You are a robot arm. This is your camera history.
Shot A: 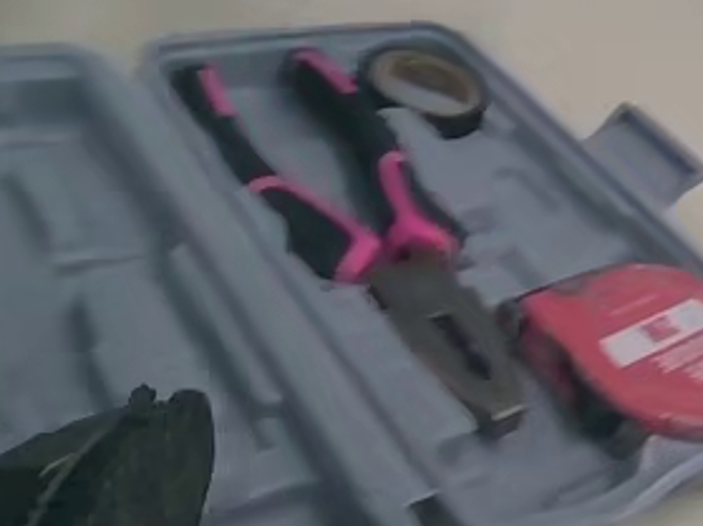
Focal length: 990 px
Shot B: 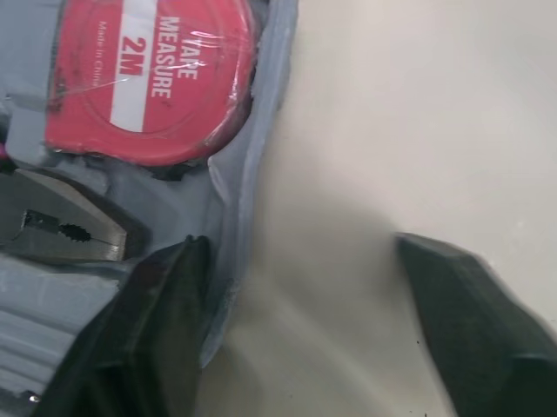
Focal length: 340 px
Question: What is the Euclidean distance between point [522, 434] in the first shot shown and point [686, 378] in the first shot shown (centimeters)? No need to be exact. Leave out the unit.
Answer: 4

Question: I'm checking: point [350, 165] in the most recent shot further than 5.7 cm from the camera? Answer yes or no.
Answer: Yes.

